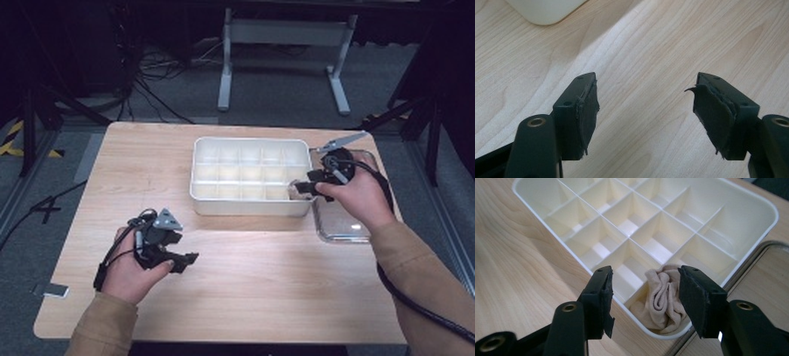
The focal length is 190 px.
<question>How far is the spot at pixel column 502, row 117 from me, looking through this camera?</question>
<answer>approximately 6.3 in</answer>
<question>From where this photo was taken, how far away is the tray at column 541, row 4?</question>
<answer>approximately 6.5 in</answer>
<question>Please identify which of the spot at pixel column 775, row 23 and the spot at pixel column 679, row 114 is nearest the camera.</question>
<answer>the spot at pixel column 679, row 114</answer>
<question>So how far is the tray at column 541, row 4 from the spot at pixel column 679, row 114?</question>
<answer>approximately 6.2 in</answer>
